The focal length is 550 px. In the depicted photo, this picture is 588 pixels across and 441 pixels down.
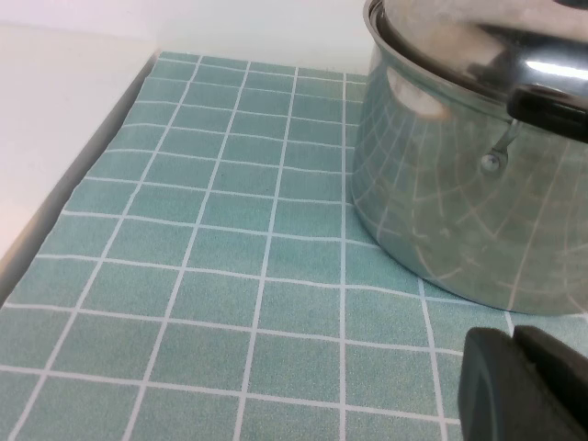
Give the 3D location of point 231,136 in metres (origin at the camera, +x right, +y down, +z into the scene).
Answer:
(-0.037, -0.059, 0.356)

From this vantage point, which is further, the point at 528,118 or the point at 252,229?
the point at 252,229

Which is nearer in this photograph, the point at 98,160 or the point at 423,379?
the point at 423,379

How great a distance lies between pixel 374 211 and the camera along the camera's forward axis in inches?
10.82

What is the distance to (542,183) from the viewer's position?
20.7cm

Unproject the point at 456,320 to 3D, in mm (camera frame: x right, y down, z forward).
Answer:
(75, 42, 254)

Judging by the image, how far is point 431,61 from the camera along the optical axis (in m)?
0.218

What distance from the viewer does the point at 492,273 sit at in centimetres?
24.6

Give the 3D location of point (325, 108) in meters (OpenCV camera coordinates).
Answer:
(0.025, -0.085, 0.394)

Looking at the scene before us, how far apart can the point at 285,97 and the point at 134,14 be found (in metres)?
0.151

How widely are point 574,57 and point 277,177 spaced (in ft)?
0.569

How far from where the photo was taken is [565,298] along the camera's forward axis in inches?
9.85

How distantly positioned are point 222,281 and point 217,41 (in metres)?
0.267

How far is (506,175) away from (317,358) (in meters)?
0.105

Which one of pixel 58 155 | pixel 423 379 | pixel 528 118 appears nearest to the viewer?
pixel 528 118

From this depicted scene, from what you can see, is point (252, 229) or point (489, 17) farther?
point (252, 229)

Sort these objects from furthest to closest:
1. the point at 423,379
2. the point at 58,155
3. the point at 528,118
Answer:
the point at 58,155
the point at 423,379
the point at 528,118

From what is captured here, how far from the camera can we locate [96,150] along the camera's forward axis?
338 mm

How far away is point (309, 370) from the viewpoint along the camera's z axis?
22.8 centimetres

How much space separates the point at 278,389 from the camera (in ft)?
0.722

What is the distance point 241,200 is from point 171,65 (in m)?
0.171

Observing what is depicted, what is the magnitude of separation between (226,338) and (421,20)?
155mm

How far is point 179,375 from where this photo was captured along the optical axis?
22.1cm
